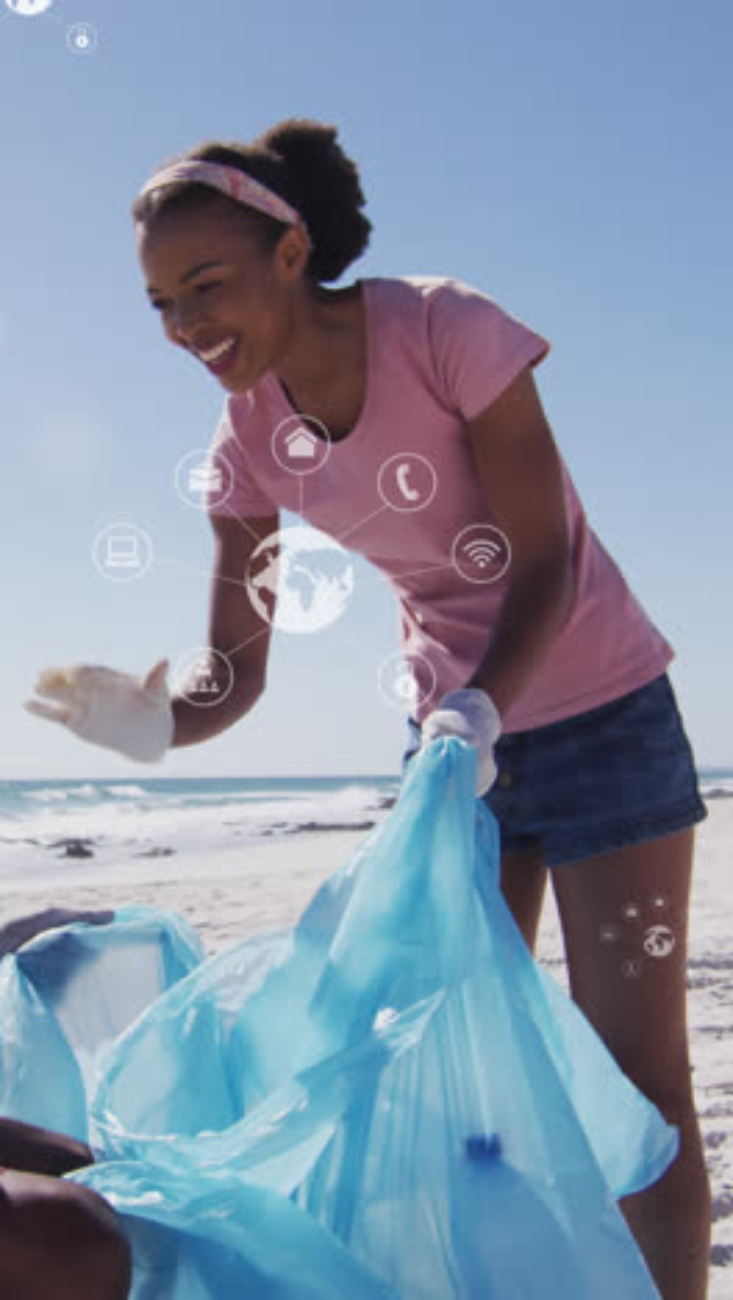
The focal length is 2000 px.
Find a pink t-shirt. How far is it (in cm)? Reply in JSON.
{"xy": [437, 498], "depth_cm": 193.3}
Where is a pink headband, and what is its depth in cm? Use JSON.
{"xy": [229, 187], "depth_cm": 185.3}
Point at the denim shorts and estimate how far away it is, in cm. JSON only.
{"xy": [595, 779], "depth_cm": 194.6}
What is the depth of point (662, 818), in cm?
192.8
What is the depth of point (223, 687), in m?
2.051
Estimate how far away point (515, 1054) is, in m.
1.591
